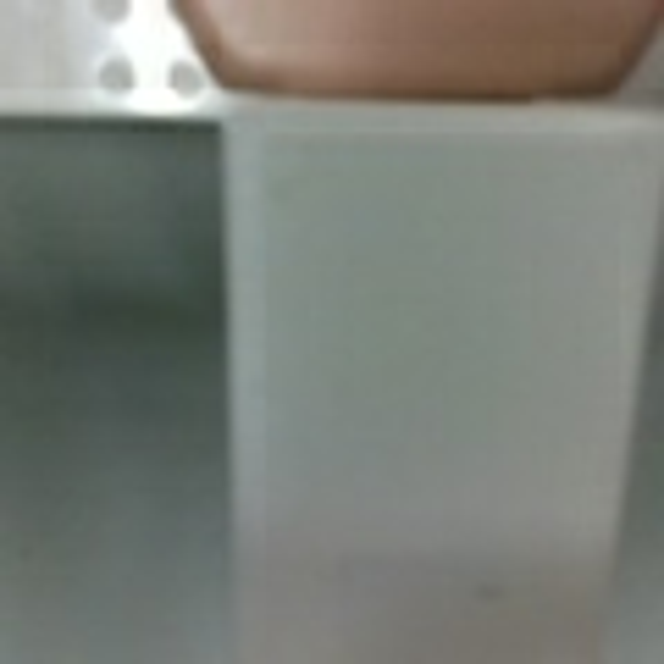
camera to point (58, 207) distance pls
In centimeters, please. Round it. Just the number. 12
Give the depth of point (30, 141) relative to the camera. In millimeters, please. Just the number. 116
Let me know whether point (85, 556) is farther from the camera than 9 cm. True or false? true
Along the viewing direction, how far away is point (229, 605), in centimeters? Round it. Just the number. 13
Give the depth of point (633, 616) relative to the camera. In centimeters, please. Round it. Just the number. 13
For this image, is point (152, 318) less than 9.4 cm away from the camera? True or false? false
